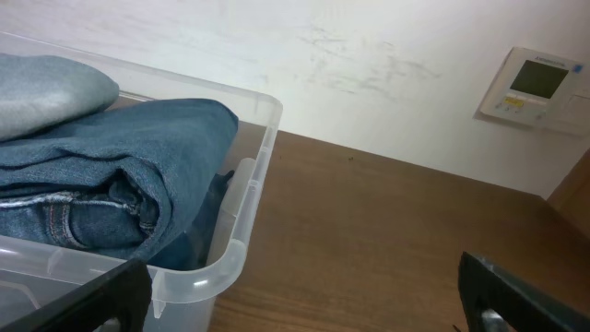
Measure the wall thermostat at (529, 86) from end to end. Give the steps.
True span ≈ 14.4 cm
Endpoints: (495, 77), (569, 98)
Span in the image = sqrt((569 - 495)^2 + (98 - 77)^2) = 77 px
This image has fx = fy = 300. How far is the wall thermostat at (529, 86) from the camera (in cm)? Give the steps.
Depth = focal length * true span / span in the image = 300 * 14.4 / 77 = 56.1 cm
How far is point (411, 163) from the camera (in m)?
0.650
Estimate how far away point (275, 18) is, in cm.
54.5
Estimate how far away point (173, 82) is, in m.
0.373
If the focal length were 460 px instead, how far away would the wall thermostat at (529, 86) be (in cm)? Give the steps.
Depth = focal length * true span / span in the image = 460 * 14.4 / 77 = 86.0 cm
